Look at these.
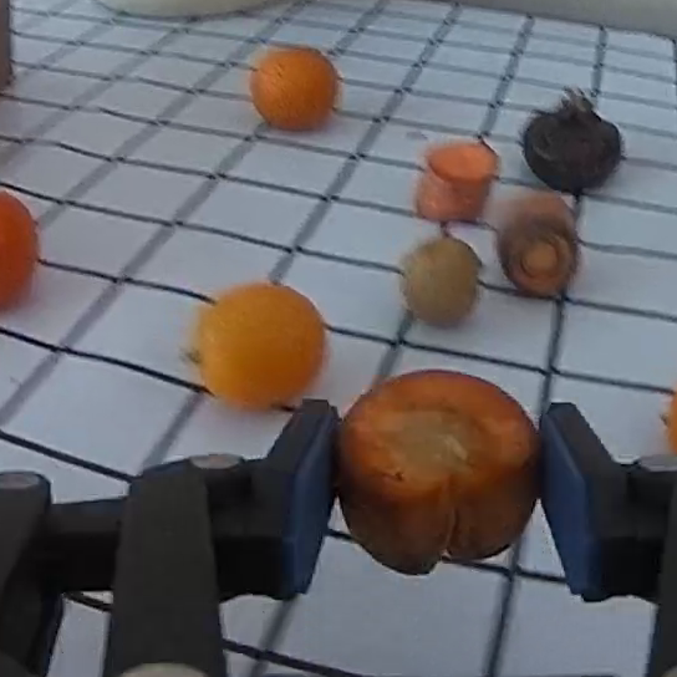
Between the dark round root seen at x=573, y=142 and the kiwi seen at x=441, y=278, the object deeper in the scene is the dark round root.
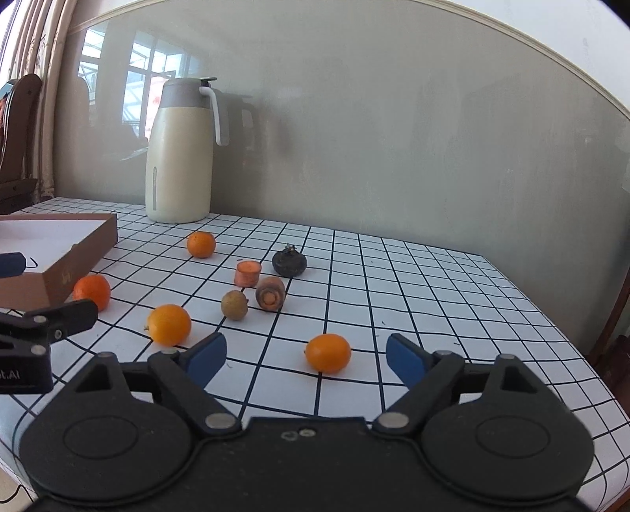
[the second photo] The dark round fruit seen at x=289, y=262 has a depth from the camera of 14.1 in.
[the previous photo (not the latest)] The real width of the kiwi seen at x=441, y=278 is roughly 1.0 in.
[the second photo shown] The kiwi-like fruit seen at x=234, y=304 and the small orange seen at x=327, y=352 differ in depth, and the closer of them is the small orange.
